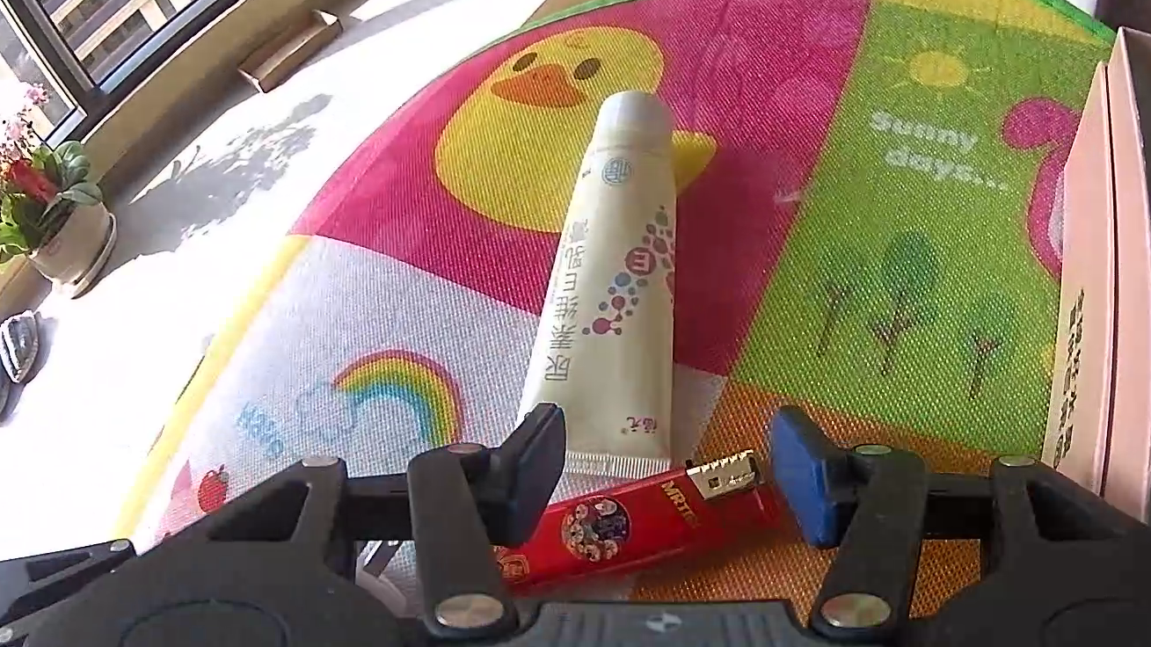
Query: For a 5 cm opening, is the cream tube narrow enough?
Result: Yes.
Query: The cream tube @ <603, 351> from the red lighter @ <672, 513>, distance in centimeters? Number only.
Result: 4.9
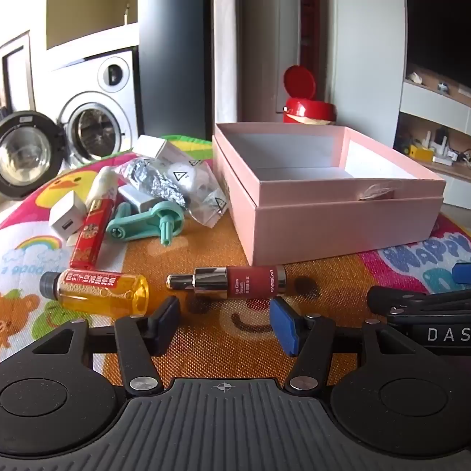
Query: The orange bottle @ <104, 293> from the dark red lip gloss tube @ <215, 282>, distance in centimeters? Number only.
Result: 6.8
